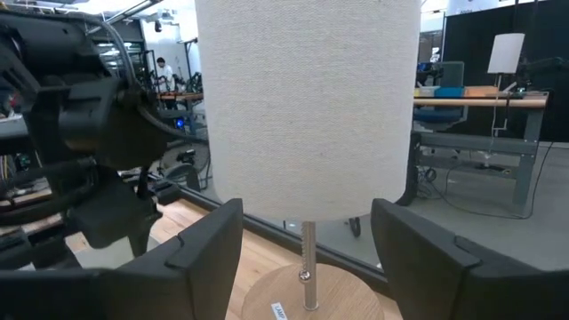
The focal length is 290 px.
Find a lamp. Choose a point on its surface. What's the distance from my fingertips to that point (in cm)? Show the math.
Where the fingertips would meet: pixel (312, 210), depth: about 10.9 cm
Lamp: pixel (308, 60), depth: about 17.1 cm
Ahead = object depth - fingertip depth = 17.1 - 10.9 = 6.2 cm
Right of the fingertips: about 0.4 cm
Down from the fingertips: about -7.8 cm
Straight-line distance = sqrt(ahead^2 + right^2 + down^2) = sqrt(6.2^2 + 0.4^2 + (-7.8)^2) = 10.0 cm
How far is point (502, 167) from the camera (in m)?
2.481
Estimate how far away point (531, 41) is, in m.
2.338
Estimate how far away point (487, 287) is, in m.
0.055
